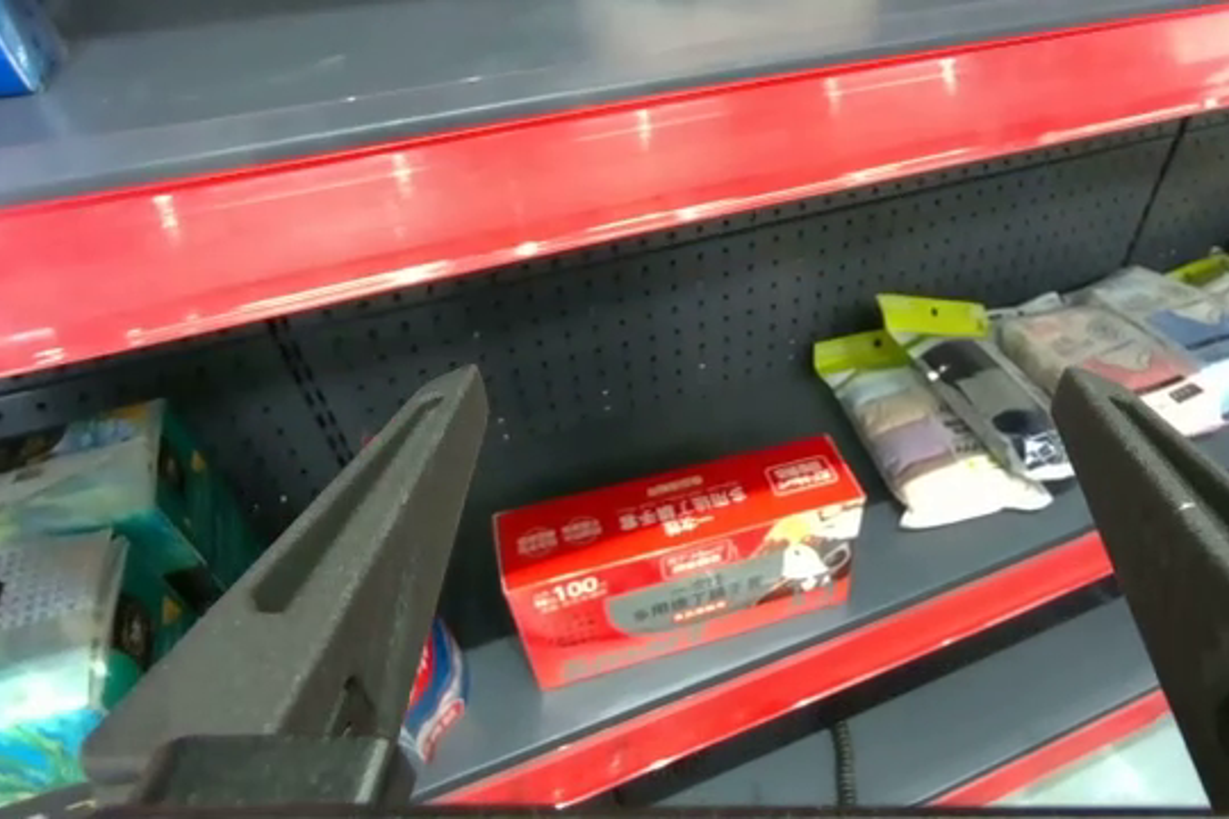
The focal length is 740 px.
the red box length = 23.5 cm
